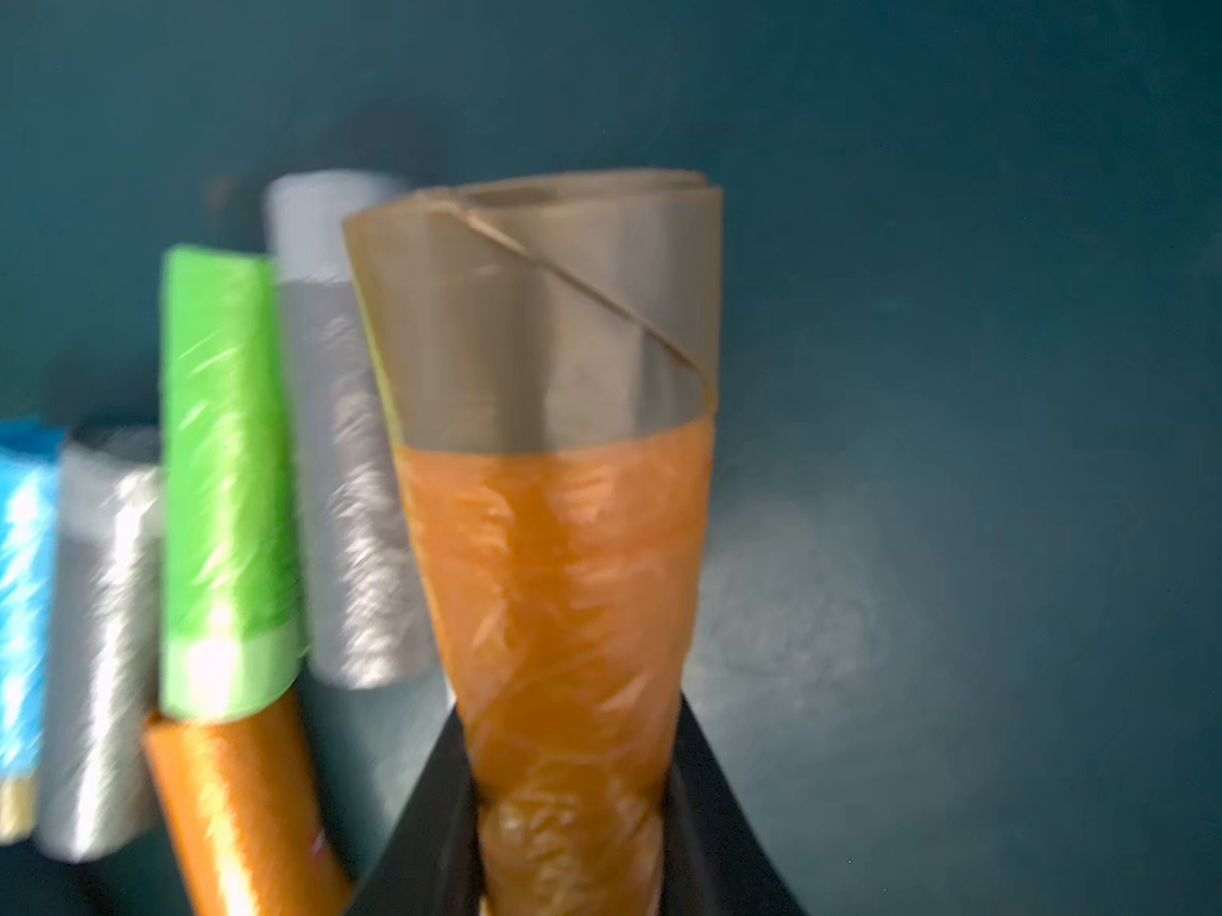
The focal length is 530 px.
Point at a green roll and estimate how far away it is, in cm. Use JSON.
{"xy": [235, 645], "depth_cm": 17.8}
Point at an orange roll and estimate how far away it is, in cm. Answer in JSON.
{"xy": [235, 786], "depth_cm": 18.8}
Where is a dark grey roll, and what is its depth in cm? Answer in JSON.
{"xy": [362, 583], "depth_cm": 16.1}
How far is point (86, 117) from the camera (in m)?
0.22
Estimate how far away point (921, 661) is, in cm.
16.8
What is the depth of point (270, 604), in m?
0.18
